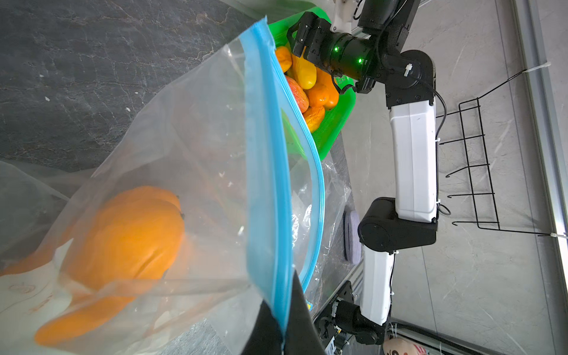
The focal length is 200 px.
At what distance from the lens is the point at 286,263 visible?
76 mm

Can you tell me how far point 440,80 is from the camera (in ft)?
1.943

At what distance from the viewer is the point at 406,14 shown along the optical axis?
264mm

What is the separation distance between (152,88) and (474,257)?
35.69 inches

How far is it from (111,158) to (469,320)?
100.7 centimetres

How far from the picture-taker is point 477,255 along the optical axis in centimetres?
59.3

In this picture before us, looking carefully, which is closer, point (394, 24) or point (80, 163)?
point (80, 163)

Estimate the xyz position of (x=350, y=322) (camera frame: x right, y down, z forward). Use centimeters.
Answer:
(16.7, 35.8, 49.7)

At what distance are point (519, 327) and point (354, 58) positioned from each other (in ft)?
2.744

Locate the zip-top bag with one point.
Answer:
(199,138)

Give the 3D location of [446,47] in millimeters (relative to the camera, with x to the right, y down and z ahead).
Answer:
(471, -329, 572)

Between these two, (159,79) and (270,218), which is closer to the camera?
(270,218)

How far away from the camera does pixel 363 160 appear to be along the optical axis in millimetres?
783

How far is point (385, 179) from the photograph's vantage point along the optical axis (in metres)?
0.737

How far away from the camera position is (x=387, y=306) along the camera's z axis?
16.71 inches

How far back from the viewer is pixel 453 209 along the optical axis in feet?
2.022

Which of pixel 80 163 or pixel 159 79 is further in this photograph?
pixel 159 79

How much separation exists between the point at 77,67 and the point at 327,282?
642 millimetres
